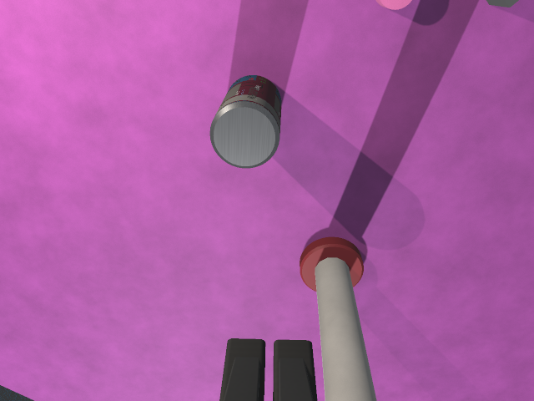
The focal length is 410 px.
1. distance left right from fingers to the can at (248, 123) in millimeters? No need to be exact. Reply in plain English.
Best guess: 24 millimeters left.
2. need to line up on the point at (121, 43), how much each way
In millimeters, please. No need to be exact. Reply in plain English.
Move 174 millimeters left and 14 millimeters up to align with the point at (121, 43).
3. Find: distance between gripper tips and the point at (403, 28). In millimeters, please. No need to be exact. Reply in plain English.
About 428 millimeters.
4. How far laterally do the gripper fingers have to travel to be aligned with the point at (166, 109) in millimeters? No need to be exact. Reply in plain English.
About 132 millimeters left.
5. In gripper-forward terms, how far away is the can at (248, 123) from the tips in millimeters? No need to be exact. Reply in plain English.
284 millimeters along the approach axis.
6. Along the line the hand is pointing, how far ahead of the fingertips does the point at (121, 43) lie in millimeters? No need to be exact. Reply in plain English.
The point at (121, 43) is 411 millimeters ahead.
